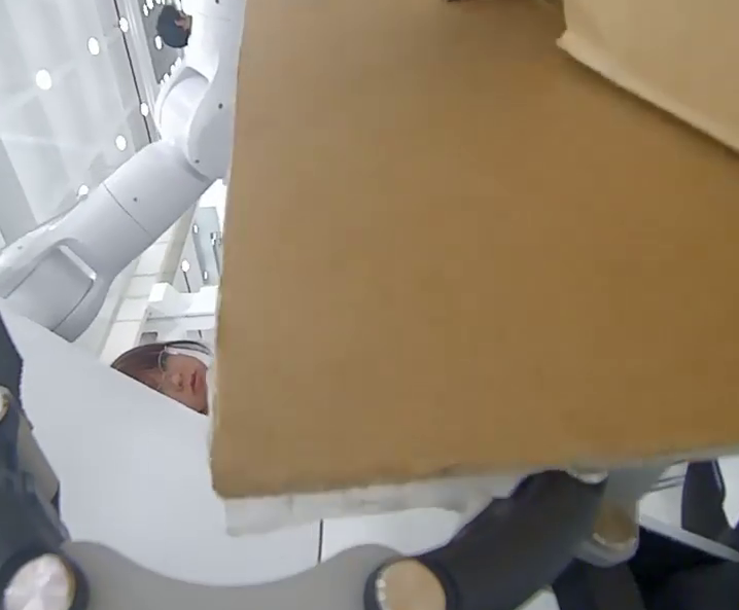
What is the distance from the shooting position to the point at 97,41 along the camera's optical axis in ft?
18.374

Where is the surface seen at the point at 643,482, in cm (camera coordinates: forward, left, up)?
(9.0, -4.2, -2.8)

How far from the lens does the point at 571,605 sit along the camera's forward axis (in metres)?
0.086

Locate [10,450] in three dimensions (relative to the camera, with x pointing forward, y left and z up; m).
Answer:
(0.070, 0.057, -0.024)

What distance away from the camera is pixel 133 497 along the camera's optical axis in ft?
0.992

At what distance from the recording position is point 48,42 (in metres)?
4.790

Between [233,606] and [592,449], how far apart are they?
5.3 centimetres

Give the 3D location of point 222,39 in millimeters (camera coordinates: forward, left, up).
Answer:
(396, 126, 229)

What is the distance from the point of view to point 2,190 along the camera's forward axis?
441.9 cm

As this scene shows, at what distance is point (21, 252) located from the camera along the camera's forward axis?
18.15 inches

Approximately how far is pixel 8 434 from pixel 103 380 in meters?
0.323

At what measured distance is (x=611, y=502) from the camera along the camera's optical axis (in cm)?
8.8

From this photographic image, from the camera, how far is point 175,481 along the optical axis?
0.322 meters

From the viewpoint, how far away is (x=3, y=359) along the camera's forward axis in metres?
0.085
